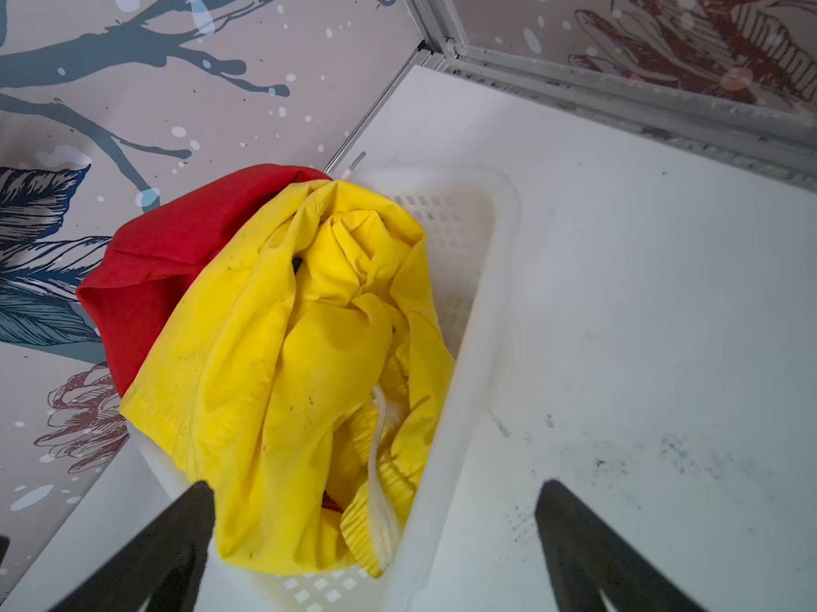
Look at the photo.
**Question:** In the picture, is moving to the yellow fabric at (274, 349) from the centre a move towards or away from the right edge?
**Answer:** away from

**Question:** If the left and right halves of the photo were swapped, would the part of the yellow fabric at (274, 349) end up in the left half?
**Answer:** no

